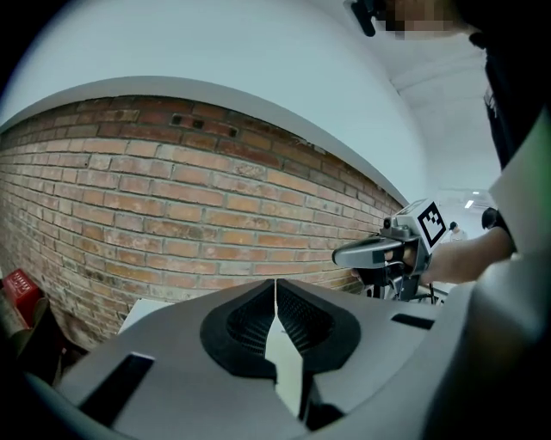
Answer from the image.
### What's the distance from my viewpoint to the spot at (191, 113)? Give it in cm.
31.8 centimeters

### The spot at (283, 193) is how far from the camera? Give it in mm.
483 millimeters

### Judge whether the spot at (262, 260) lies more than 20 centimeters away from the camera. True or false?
true

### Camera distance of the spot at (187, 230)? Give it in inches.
14.3 inches

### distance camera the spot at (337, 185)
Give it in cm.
59.5 centimeters

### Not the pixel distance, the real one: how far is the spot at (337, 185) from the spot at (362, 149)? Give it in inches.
7.9 inches

